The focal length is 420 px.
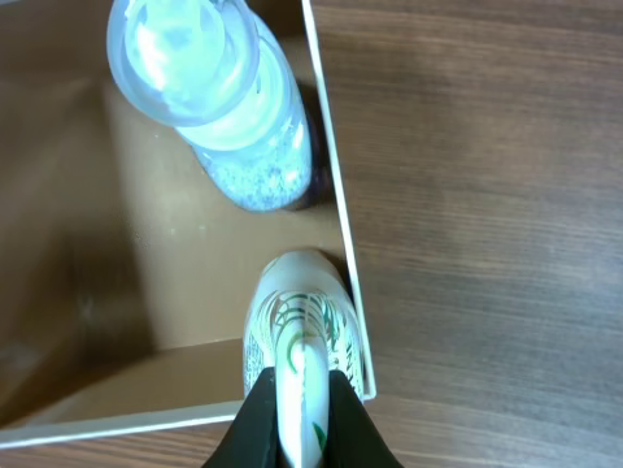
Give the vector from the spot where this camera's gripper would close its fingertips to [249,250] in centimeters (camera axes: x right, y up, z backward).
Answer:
(-3.8, 2.5, -16.4)

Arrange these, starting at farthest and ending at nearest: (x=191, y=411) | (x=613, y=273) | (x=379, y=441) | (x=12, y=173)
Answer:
(x=613, y=273) → (x=12, y=173) → (x=191, y=411) → (x=379, y=441)

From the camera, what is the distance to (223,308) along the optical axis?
0.263 metres

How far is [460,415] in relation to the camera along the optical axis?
0.268 metres

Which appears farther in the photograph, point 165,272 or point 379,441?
point 165,272

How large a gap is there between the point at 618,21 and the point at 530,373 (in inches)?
8.58

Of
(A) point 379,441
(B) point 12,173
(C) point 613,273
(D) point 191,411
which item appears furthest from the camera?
(C) point 613,273

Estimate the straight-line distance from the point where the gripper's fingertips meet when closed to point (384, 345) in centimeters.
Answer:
18.3

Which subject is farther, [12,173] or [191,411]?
[12,173]

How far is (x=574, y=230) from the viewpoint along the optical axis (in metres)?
0.255

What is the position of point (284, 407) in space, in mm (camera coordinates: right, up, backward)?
(-4, -29, -71)

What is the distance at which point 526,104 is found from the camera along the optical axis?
0.251 meters

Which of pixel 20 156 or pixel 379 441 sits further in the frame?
pixel 20 156

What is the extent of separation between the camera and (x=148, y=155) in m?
0.257

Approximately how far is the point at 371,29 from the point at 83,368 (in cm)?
27.2

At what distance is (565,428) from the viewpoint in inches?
10.43

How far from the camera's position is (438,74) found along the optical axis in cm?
25.3

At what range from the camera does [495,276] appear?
260 mm

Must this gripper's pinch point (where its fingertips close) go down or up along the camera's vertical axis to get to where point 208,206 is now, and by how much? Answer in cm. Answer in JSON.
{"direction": "up", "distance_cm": 5.2}

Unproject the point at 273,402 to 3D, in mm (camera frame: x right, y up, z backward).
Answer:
(-7, -29, -74)

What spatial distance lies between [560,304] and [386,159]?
14.1 cm

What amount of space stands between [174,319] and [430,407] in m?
0.172

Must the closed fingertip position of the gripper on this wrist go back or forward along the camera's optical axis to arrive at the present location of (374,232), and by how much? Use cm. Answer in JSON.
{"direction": "forward", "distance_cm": 16.8}

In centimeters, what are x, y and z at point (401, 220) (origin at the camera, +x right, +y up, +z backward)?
(5.6, 0.8, -26.1)

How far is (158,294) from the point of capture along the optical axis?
0.868ft

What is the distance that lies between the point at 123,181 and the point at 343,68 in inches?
5.96

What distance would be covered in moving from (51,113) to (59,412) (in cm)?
16.7
